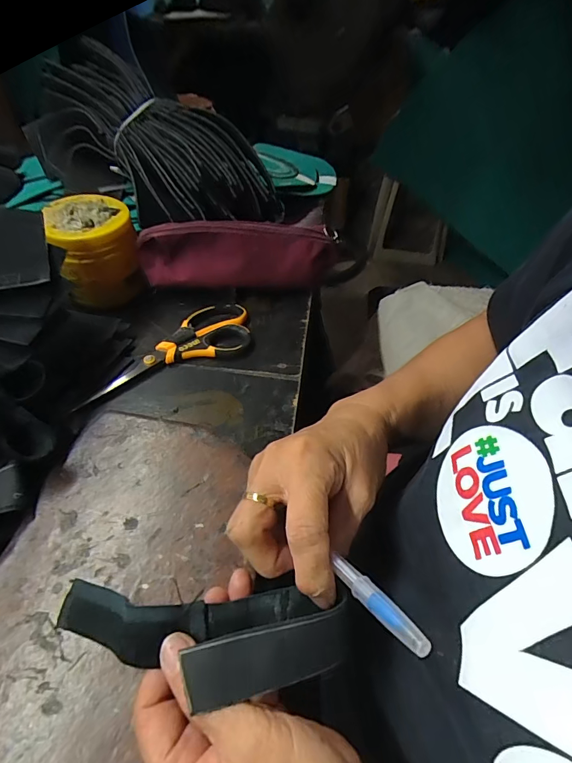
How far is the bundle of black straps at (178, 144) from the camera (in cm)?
55.5
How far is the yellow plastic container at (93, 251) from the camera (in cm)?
46.5
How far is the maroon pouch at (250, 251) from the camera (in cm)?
47.5
